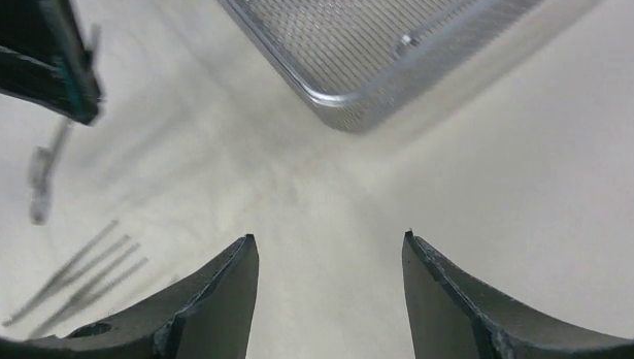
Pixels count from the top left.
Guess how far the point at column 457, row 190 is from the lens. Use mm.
295 mm
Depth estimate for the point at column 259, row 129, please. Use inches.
13.2 in
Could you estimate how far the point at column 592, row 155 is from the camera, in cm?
28.8 cm
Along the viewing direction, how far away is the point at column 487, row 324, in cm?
7.4 cm
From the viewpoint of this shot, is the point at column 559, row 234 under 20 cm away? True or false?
false
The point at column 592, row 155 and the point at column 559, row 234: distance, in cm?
6.0 cm
